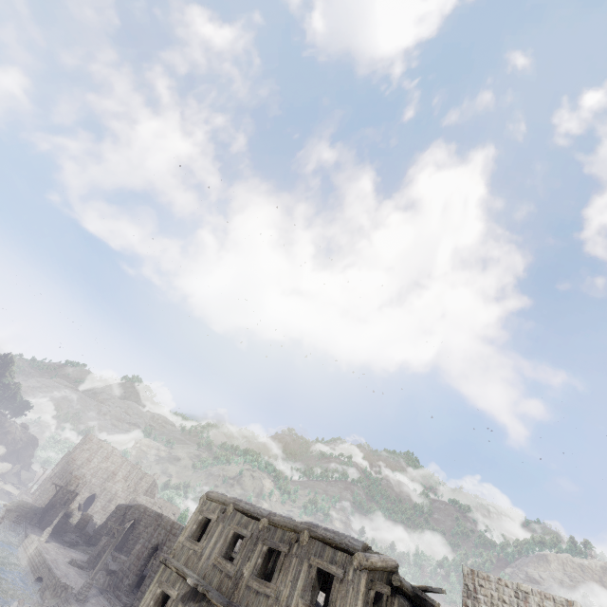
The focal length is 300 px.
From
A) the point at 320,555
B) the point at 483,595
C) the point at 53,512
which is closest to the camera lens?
the point at 320,555

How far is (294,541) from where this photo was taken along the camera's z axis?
11.0 m

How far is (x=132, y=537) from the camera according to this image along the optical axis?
45.8 meters

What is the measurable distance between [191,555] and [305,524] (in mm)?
5807

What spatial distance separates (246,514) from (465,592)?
17.7 m

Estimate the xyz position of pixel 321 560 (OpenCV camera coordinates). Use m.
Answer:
(0.58, 8.47, 10.02)

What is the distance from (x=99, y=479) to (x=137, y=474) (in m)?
13.5

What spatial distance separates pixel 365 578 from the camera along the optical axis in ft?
30.3

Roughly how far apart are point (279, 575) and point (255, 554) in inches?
56.3

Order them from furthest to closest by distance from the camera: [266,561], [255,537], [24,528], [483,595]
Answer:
[24,528]
[483,595]
[255,537]
[266,561]

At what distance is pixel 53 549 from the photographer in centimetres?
3180

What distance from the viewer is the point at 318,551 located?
10383 millimetres

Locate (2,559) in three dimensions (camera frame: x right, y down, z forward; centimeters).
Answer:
(-2884, 2448, 2906)

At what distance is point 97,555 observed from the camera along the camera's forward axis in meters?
33.0

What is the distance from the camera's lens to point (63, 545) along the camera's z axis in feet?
125

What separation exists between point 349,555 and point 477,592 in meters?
17.2

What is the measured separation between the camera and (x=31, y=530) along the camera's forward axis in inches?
1473

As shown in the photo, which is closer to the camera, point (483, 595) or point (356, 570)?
point (356, 570)

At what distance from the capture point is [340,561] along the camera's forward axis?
9.80 meters

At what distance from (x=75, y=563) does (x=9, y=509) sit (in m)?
17.3

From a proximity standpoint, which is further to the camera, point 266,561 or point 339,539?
point 266,561

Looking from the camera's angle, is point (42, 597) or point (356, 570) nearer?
point (356, 570)

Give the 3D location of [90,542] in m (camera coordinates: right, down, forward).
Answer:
(-29.95, 33.55, 42.69)
